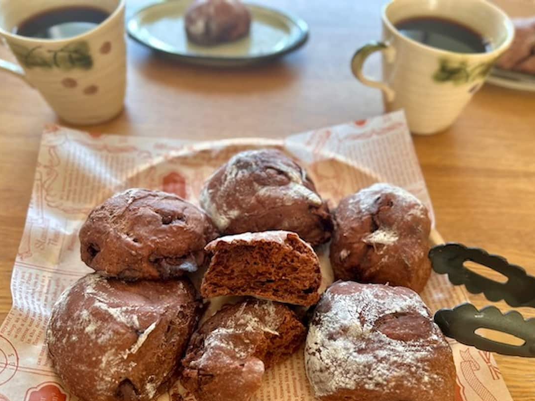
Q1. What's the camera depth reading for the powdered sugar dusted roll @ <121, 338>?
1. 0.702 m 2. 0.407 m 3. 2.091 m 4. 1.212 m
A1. 2

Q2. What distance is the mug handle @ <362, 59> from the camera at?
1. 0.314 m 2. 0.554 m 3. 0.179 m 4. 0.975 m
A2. 2

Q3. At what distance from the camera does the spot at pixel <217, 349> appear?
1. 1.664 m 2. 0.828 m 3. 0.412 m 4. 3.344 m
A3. 3

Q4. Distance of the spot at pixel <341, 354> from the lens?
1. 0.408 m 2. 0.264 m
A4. 1

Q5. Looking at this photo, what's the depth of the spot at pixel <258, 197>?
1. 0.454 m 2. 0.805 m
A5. 1

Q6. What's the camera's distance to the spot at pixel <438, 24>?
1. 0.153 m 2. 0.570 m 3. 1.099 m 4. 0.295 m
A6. 2

